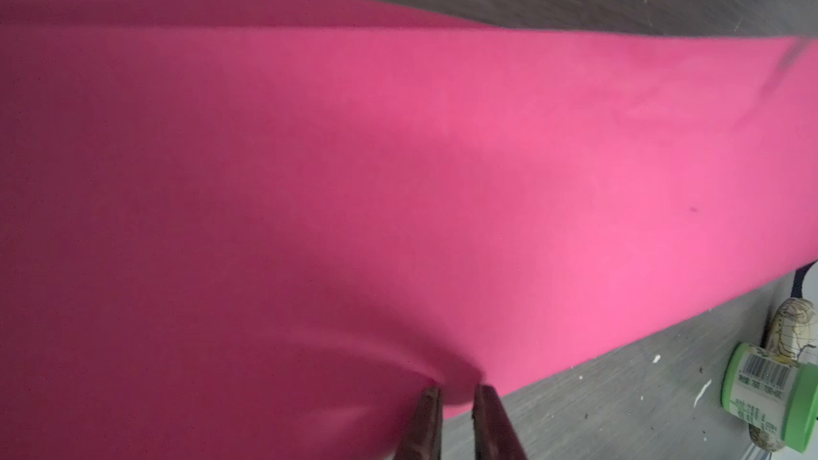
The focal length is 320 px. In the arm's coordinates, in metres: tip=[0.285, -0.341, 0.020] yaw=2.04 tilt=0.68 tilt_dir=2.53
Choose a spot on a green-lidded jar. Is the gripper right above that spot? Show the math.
Green-lidded jar: at (773, 389)
Spot straight below the gripper: (446, 401)
Error right in the image ~ 0.307 m
Error up in the image ~ -0.106 m (measured parallel to the ground, though from here the point appears above the landing spot)
Image right, in the arm's axes = (cos(yaw), sin(yaw)) = (cos(2.04), sin(2.04)) = (-0.452, 0.892)
Image up, in the arm's axes = (-sin(yaw), cos(yaw)) = (-0.892, -0.452)
Move = error right * image right + error up * image up = 0.307 * (-0.452, 0.892) + (-0.106) * (-0.892, -0.452) = (-0.044, 0.322) m
New position = tip + move = (0.285, -0.341) + (-0.044, 0.322) = (0.241, -0.019) m
Distance to move = sqrt((-0.044)**2 + 0.322**2) = 0.325 m
Lined up (within 0.02 m)? 0.325 >= 0.02, so no
